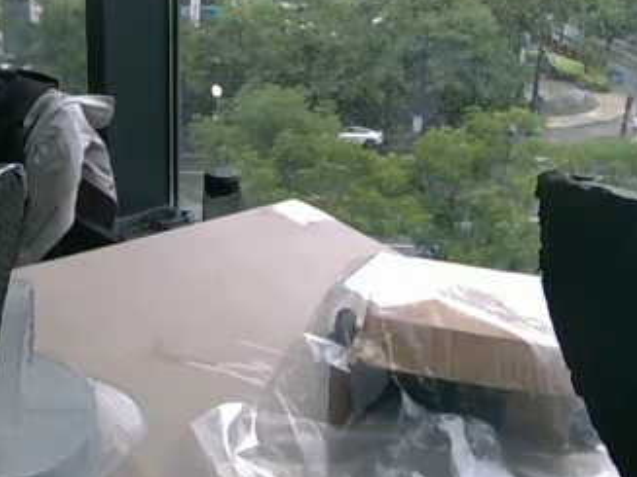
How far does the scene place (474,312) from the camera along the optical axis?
0.475 m

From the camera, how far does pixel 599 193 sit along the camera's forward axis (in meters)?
0.093

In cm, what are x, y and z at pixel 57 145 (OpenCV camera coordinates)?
(-32.5, -11.5, 93.3)

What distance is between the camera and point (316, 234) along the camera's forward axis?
2.507 feet

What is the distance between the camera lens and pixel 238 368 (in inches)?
21.80

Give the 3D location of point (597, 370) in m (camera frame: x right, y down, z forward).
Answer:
(0.030, 0.014, 0.093)

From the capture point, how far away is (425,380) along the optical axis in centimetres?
46.0

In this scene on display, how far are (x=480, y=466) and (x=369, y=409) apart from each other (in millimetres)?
67

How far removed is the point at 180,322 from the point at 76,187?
42.4 centimetres

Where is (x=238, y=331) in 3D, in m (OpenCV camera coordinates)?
(-0.061, 0.071, 0.594)

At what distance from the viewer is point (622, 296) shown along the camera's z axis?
3.49 inches

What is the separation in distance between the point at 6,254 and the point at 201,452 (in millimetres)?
392

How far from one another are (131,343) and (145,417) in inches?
3.36

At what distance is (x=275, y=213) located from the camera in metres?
0.802

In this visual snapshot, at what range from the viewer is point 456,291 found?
49.6 centimetres

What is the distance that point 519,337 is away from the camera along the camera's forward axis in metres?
0.461

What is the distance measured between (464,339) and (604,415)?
1.236 ft
